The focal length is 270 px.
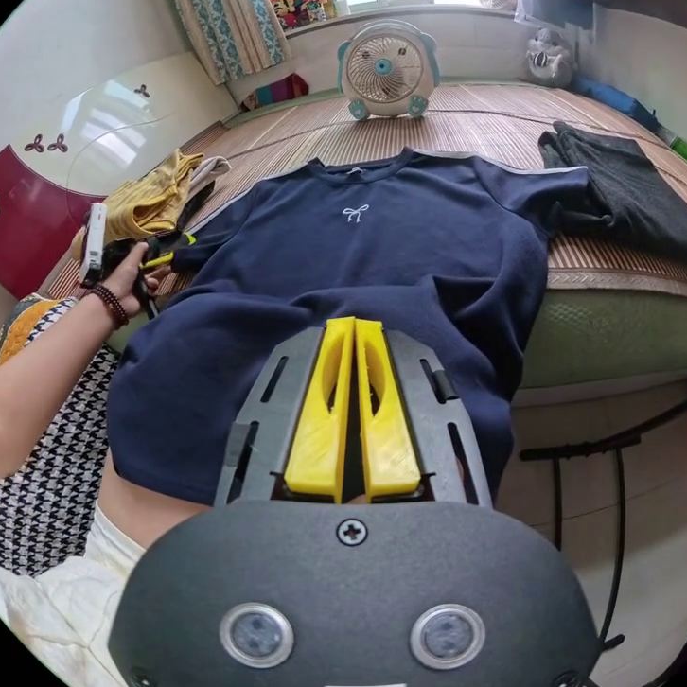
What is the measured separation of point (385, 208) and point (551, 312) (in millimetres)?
302

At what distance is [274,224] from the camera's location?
0.460m

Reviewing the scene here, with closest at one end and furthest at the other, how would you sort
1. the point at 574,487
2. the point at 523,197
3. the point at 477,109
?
the point at 523,197
the point at 574,487
the point at 477,109

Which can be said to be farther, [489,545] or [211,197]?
[211,197]

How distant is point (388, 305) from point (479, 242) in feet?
0.645

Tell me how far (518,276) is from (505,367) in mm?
105

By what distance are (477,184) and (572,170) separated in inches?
6.85

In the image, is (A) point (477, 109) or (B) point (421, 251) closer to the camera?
(B) point (421, 251)

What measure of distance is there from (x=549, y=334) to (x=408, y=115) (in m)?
0.842

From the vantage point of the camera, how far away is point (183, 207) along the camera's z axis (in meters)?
0.548

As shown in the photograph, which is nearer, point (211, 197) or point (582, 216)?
point (582, 216)

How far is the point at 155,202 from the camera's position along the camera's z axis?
1.567ft

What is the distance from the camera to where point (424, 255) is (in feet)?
1.099

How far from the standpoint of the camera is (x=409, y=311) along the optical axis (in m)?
0.223

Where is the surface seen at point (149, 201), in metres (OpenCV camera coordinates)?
(-0.456, -0.319, 0.469)

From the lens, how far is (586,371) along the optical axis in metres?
0.280

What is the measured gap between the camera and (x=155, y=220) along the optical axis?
0.490 m

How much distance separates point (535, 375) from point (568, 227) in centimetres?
22.4

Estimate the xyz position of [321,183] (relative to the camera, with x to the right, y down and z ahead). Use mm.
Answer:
(-51, -334, 495)

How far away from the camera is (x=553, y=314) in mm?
266

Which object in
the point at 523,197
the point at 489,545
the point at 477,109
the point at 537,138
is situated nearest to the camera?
the point at 489,545

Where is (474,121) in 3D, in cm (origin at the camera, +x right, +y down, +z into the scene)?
(37.2, -64.5, 54.5)

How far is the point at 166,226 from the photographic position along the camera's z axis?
49.4 cm
